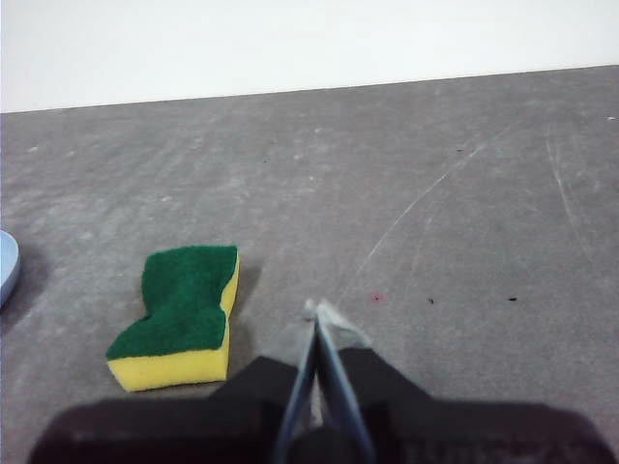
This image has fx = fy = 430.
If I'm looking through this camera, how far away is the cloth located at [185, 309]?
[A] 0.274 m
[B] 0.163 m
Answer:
[A] 0.274 m
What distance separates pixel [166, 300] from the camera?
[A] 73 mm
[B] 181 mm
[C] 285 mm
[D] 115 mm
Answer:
[C] 285 mm
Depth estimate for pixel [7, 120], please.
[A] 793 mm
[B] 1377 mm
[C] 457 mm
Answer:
[A] 793 mm
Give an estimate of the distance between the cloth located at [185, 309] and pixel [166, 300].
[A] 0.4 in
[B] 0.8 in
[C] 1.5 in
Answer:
[B] 0.8 in
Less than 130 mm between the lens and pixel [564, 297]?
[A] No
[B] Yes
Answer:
[A] No
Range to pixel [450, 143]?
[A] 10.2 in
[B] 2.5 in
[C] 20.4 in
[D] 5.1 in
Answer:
[C] 20.4 in
